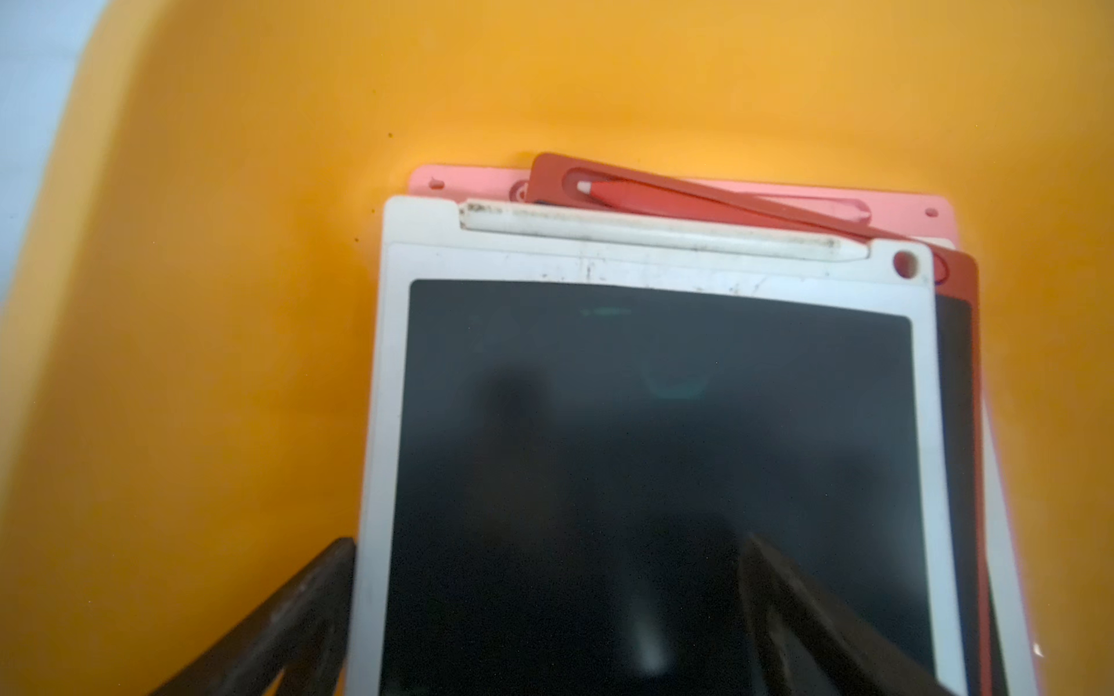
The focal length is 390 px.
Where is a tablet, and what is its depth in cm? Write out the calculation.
Location: (647, 387)
Edges: (368, 445), (943, 445)
Size in the image = 943 - 368 = 575 px
Actual size ~ 15.2 cm
Distance = focal length * actual size / size in the image = 390 * 15.2 / 575 = 10.3 cm
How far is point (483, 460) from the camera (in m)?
0.10
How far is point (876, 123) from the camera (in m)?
0.12
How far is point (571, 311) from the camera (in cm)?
10.4
